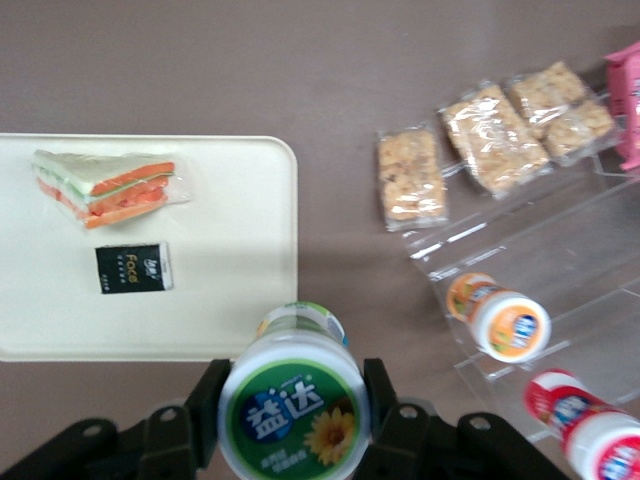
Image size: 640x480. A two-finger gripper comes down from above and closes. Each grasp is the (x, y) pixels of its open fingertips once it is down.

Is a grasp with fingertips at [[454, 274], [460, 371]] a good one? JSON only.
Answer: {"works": false, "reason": "slips"}

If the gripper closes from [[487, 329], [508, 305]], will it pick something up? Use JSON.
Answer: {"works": false, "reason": "too_narrow"}

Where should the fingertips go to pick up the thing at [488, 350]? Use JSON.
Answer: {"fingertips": [[469, 351], [526, 283]]}

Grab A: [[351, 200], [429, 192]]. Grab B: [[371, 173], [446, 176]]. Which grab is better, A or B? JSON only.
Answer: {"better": "B", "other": "finger_hits_object"}

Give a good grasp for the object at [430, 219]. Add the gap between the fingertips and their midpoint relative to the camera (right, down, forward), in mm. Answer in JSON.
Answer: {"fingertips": [[370, 177], [447, 176]], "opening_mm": 86, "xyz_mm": [93, -70, 423]}

